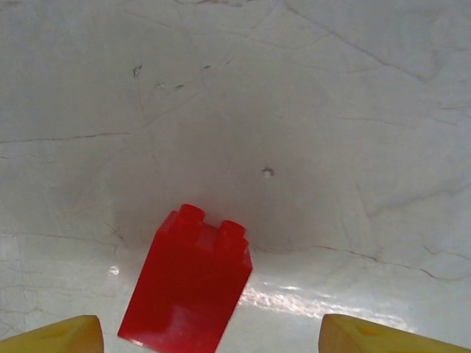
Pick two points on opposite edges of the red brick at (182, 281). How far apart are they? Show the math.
True size ≈ 3.1 cm
Edge pixels: (143, 266), (237, 303)
Size in pixels = √((237 − 143)² + (303 − 266)²) = 101 px
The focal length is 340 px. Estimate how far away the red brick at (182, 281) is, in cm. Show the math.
Depth = focal length × true size ÷ size in pixels = 340 × 3.1 ÷ 101 = 10.4 cm
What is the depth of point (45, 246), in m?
0.138
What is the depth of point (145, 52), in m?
0.121
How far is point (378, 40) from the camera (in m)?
0.117
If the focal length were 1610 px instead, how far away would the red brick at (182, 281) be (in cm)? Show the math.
Depth = focal length × true size ÷ size in pixels = 1610 × 3.1 ÷ 101 = 49.4 cm
